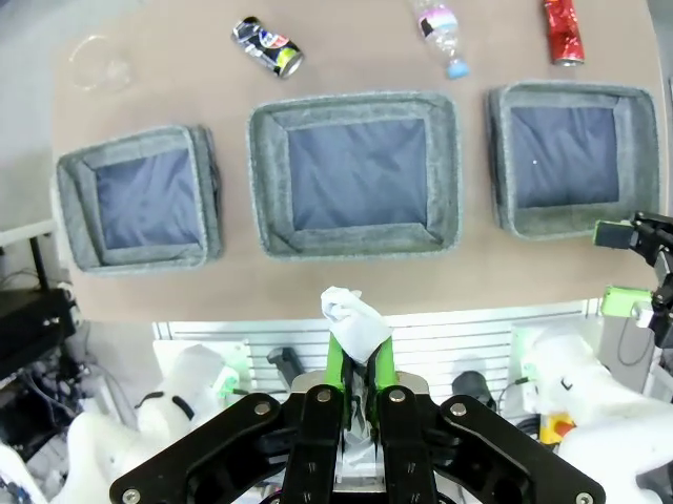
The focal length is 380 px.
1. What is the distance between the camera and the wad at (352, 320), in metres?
0.138
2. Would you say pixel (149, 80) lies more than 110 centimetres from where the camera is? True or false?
False
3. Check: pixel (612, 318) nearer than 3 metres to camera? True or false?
True
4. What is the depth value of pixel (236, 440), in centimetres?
9.7
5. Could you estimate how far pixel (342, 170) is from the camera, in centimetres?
56.6
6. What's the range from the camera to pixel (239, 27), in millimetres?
482
